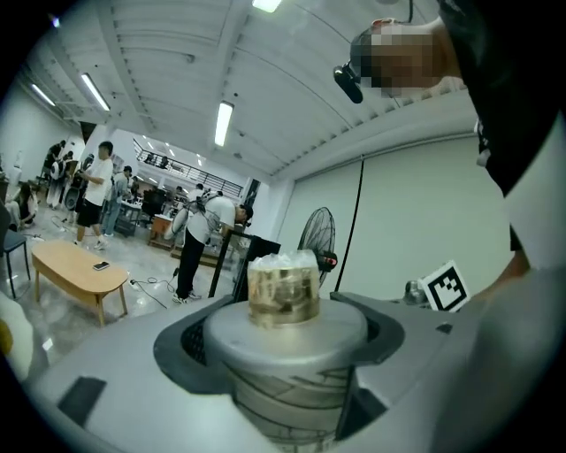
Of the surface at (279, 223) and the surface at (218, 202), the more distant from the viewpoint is the surface at (279, 223).
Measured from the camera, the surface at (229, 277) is 145 centimetres away.
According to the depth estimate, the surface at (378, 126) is 122 centimetres from the camera.
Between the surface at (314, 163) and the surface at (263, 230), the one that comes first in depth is the surface at (314, 163).
